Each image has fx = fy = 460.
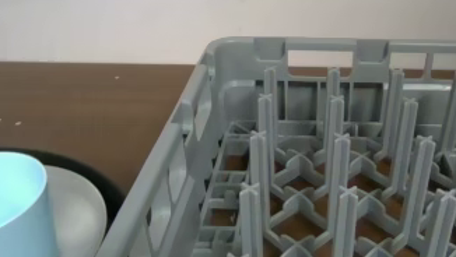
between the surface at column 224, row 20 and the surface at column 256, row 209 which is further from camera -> the surface at column 224, row 20
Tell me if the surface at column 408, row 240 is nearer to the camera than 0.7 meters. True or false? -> true
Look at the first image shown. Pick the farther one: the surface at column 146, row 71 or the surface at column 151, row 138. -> the surface at column 146, row 71
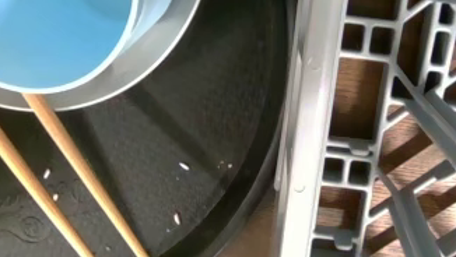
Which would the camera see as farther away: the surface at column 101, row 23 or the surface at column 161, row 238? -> the surface at column 161, row 238
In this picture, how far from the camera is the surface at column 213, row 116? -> 0.245 meters
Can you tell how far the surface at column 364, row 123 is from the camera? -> 0.228 meters
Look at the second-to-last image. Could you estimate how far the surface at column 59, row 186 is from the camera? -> 0.390 meters
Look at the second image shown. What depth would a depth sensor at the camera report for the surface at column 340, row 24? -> 0.127 meters
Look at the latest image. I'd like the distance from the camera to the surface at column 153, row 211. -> 0.271 meters
